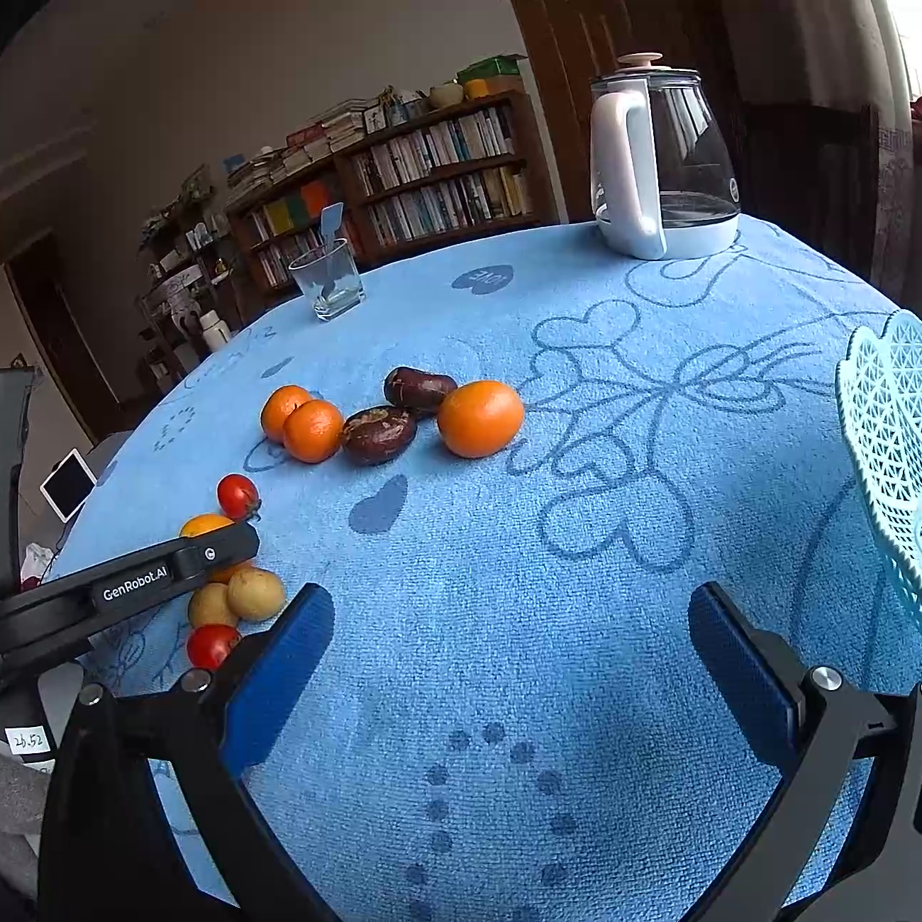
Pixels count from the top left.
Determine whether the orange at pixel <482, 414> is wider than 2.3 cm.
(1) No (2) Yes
2

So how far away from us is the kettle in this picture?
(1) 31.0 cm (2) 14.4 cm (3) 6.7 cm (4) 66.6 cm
1

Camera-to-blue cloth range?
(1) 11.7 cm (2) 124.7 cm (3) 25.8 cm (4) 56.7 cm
1

